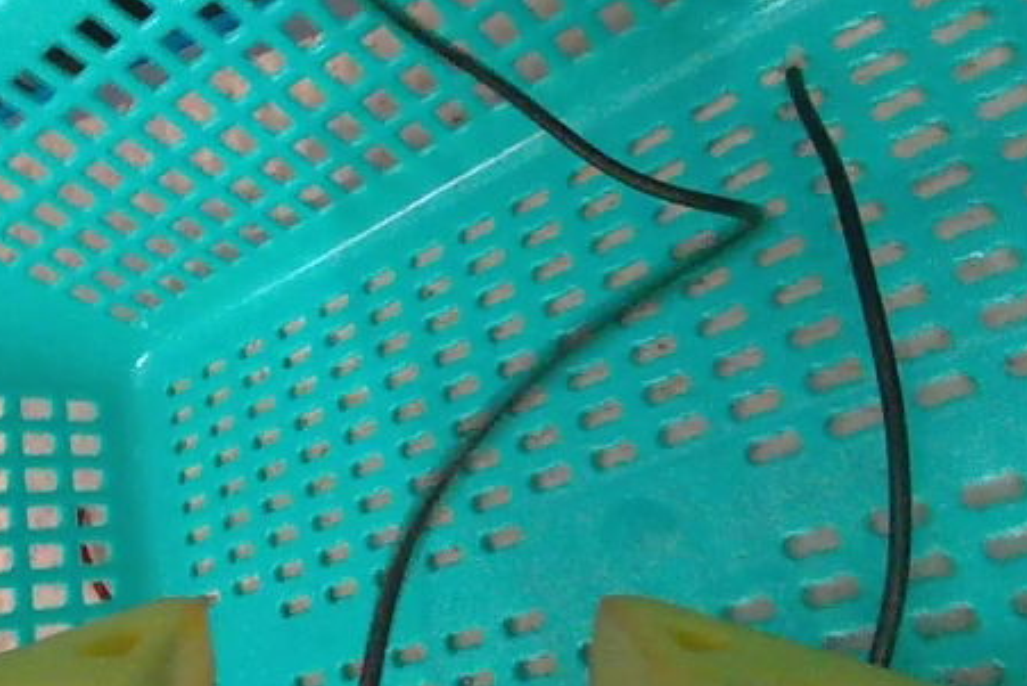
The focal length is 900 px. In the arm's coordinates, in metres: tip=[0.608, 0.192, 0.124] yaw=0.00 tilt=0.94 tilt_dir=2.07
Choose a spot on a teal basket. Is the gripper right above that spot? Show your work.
Teal basket: at (128, 301)
Spot straight below the gripper: (687, 627)
Error right in the image ≈ -0.142 m
Error up in the image ≈ 0.089 m
Image right, in the arm's axes = (cos(yaw), sin(yaw)) = (cos(0.00), sin(0.00)) = (1.000, 0.000)
Image up, in the arm's axes = (-sin(yaw), cos(yaw)) = (0.000, 1.000)
Move = error right × image right + error up × image up = -0.142 × (1.000, 0.000) + 0.089 × (0.000, 1.000) = (-0.142, 0.089) m
Goal = tip + move = (0.608, 0.192) + (-0.142, 0.089) = (0.466, 0.281) m
Length of the move = √((-0.142)² + 0.089²) = 0.168 m
Lined up (within 0.02 m)? 0.168 ≥ 0.02, so no
